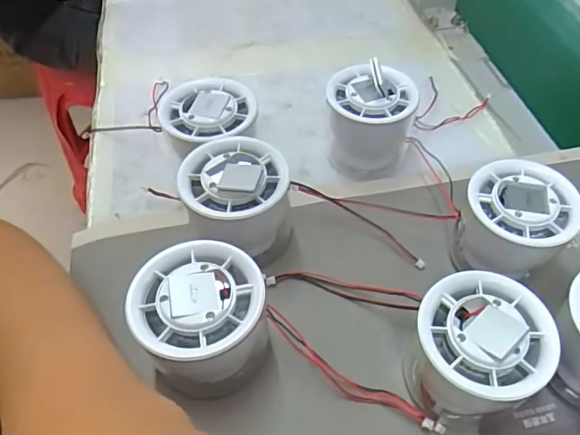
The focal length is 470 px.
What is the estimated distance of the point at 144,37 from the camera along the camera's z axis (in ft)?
1.444

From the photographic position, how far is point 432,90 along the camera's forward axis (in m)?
0.364

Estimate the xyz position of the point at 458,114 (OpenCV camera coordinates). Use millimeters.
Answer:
(129, -79, 356)

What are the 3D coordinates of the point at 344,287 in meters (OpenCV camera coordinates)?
(0.031, 0.040, 0.263)

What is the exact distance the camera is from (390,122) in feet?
0.921

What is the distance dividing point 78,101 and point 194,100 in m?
0.849

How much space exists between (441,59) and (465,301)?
0.877 ft

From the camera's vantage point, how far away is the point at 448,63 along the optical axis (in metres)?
0.397

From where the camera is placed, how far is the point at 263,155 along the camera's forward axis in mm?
262

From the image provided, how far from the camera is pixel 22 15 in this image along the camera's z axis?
2.642ft

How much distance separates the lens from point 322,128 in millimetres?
350

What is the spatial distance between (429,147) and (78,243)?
24.1cm

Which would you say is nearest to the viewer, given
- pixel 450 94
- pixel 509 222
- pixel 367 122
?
pixel 509 222

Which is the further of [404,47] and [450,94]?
[404,47]

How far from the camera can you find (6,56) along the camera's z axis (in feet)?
4.844

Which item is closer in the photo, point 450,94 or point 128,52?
point 450,94

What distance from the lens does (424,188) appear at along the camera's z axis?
31.5 centimetres

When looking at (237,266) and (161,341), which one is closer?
(161,341)

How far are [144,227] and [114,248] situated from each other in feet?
0.068

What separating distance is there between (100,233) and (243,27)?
0.247m

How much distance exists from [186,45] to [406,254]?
0.273 meters

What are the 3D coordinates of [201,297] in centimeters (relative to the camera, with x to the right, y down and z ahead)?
(-3.7, 3.4, 20.6)

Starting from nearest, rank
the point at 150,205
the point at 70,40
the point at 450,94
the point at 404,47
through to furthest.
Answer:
the point at 150,205 < the point at 450,94 < the point at 404,47 < the point at 70,40
